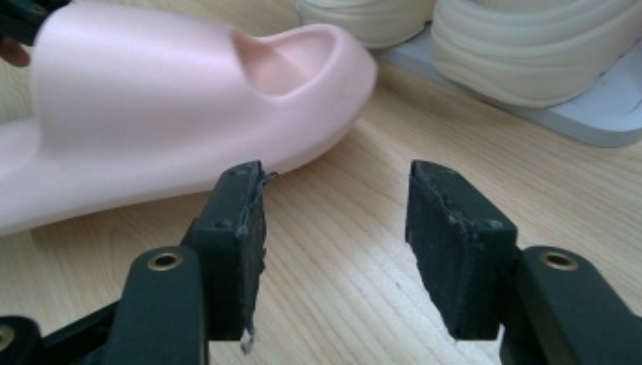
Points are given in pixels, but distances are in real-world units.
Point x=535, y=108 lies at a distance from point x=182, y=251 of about 200 mm.
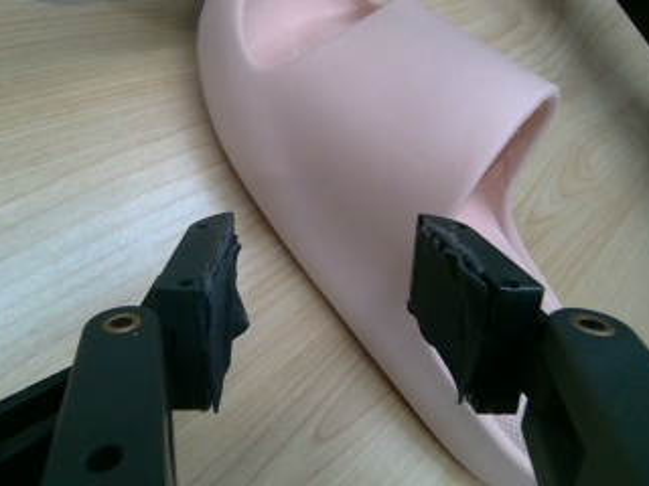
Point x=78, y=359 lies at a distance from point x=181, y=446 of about 89 mm.
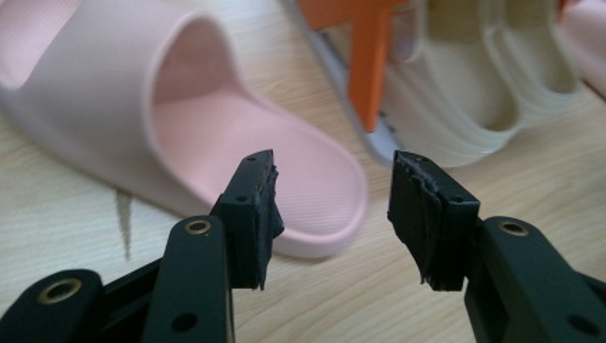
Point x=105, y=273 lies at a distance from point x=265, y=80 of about 174 mm.
